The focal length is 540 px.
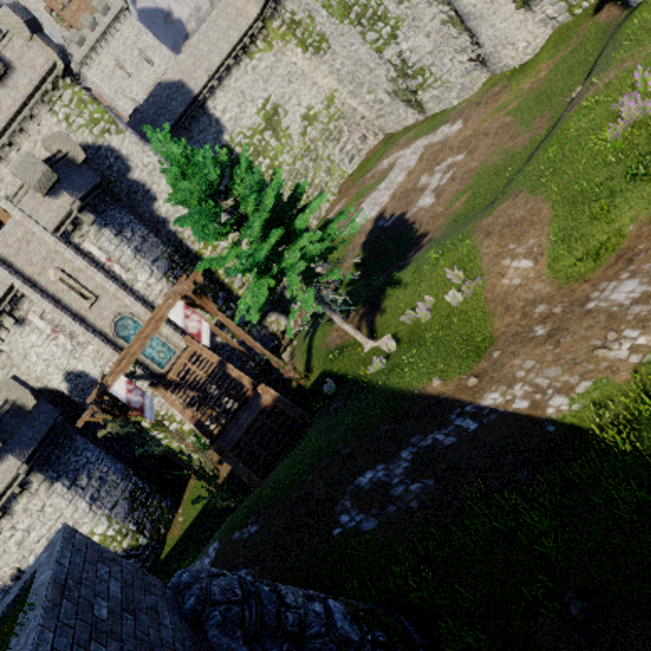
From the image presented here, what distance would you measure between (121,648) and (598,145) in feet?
63.8

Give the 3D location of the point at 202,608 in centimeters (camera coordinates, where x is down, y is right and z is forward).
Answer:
(387, -167, 675)

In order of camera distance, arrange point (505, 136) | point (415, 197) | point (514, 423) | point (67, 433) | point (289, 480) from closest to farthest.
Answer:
1. point (514, 423)
2. point (289, 480)
3. point (67, 433)
4. point (505, 136)
5. point (415, 197)

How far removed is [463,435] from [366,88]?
119 ft

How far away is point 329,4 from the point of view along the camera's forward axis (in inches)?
1541

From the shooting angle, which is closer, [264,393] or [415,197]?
[264,393]

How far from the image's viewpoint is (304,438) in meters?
18.1

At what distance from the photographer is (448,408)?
49.5 feet

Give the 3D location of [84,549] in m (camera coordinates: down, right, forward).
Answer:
(2.88, -3.09, 6.23)

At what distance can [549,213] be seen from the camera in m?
18.3

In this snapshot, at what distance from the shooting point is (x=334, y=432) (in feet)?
54.5

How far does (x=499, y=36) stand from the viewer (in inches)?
1264

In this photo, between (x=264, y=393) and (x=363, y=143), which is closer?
(x=264, y=393)

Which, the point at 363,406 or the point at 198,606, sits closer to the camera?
the point at 198,606

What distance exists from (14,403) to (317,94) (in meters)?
33.5

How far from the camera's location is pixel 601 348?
1328 cm

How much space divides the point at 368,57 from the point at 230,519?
116 feet

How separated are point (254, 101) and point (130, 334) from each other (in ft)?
75.9

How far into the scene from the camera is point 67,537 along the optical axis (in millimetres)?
6197

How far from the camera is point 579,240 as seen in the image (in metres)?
16.8

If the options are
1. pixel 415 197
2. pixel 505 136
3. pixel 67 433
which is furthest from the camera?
pixel 415 197

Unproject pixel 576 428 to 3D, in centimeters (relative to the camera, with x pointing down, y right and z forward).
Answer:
(226, 520, 1207)

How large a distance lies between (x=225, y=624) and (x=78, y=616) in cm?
247
